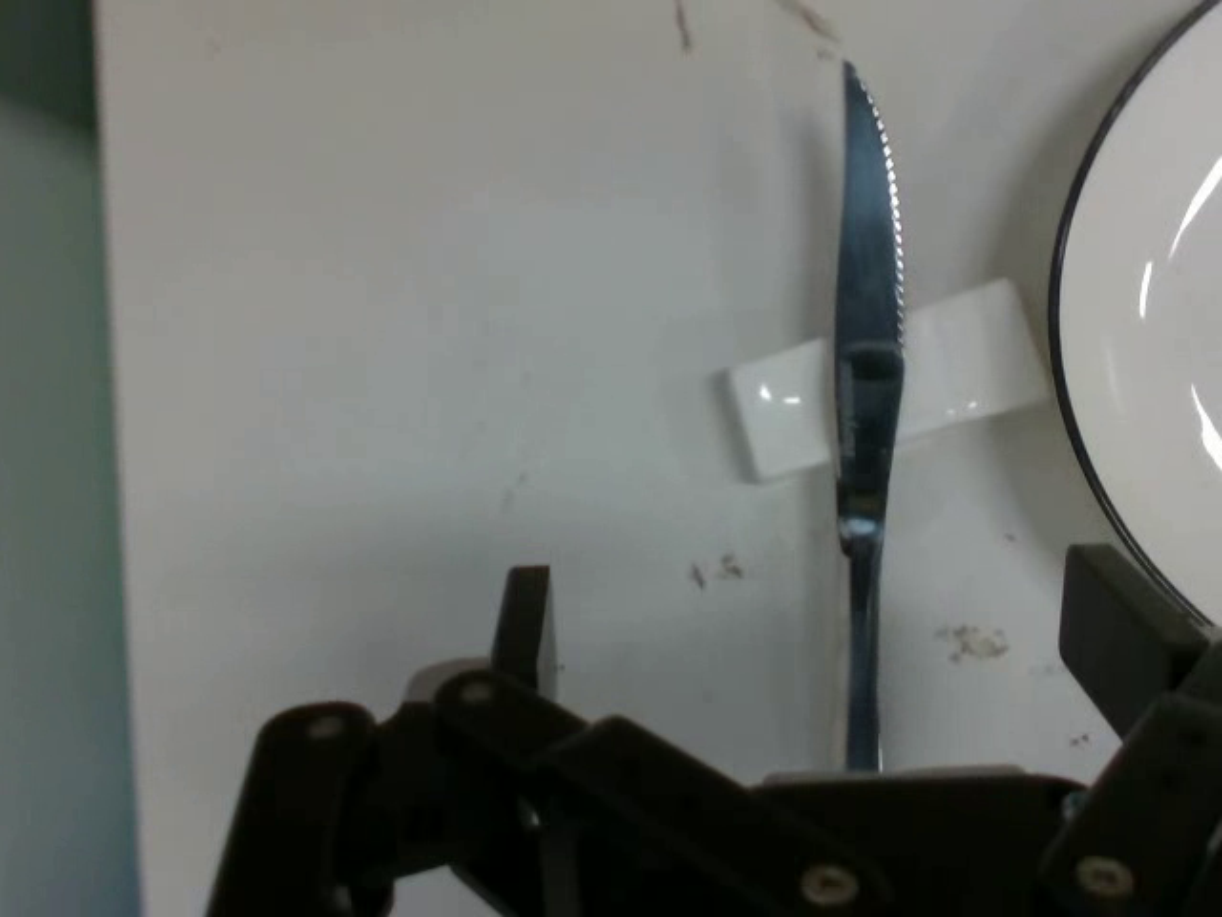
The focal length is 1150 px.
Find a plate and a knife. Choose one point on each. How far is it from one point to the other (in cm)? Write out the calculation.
Plate: at (1135, 304), depth ~ 27.0 cm
Knife: at (871, 256), depth ~ 28.8 cm
Difference in the image plane ~ 5.8 cm
Depth difference = 28.8 - 27.0 = 1.8 cm
Total distance = sqrt(difference in the image plane**2 + depth difference**2) = sqrt(5.8**2 + 1.8**2) = 6.1 cm
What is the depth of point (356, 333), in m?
0.327
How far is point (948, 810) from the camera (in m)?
0.109
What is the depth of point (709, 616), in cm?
30.4
